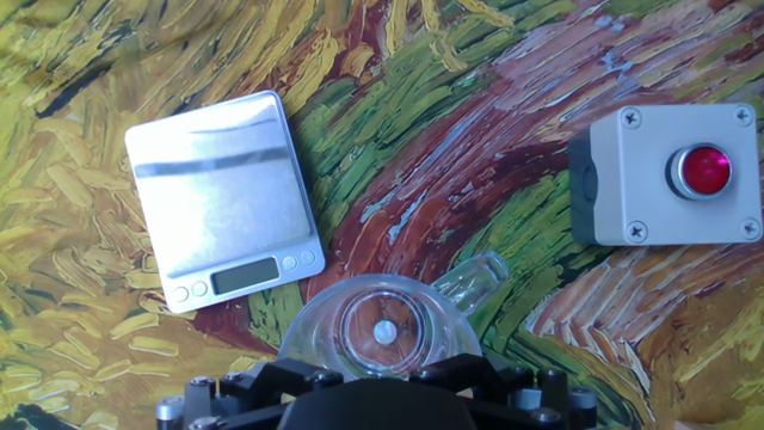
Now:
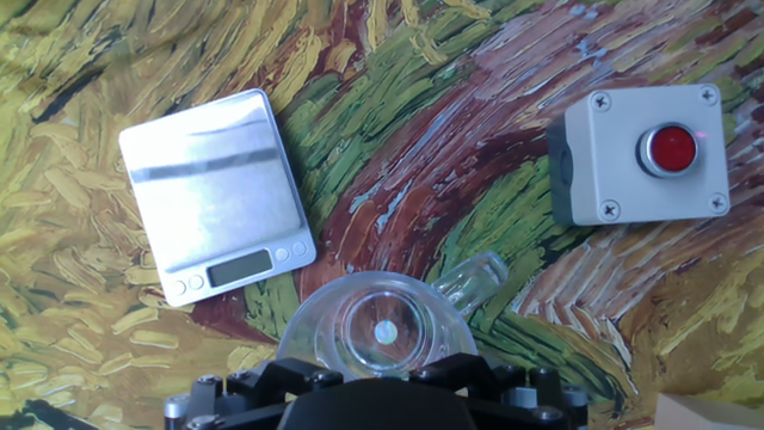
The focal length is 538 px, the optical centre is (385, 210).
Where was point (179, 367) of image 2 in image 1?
[179, 375]
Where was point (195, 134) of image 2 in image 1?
[203, 132]
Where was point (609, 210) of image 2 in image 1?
[636, 232]
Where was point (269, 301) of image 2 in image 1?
[273, 311]
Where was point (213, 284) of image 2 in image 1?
[216, 292]
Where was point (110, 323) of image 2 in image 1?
[108, 327]
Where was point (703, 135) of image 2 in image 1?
[737, 157]
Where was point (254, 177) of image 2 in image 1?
[264, 182]
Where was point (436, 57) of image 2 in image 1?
[456, 65]
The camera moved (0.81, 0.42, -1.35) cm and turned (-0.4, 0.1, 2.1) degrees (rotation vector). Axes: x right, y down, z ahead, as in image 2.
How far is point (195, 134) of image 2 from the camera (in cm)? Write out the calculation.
Same point in image 1: (203, 132)
Lens distortion: small
With the camera's turn undone = (203, 132) rotated by (0.4, -0.1, -2.1) degrees = (199, 135)
Shift in x = 199 - 195 = 4 px, too small to triangulate
Depth by eye ≈ 36.8 cm
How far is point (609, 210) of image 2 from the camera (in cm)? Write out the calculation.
Same point in image 1: (636, 232)
Lens distortion: small
With the camera's turn undone = (636, 232) rotated by (0.4, -0.1, -2.1) degrees = (635, 219)
Shift in x = 635 - 609 = 26 px
Pixels from centre = 635 - 385 = 250 px
Depth = (focal length · move right - pixels from centre · move ahead) / shift = (538 · 0.81 - 250 · (-1.35)) / 26 = (435.78 - (-337.5)) / 26 = 773.28 / 26 = 29.7 cm
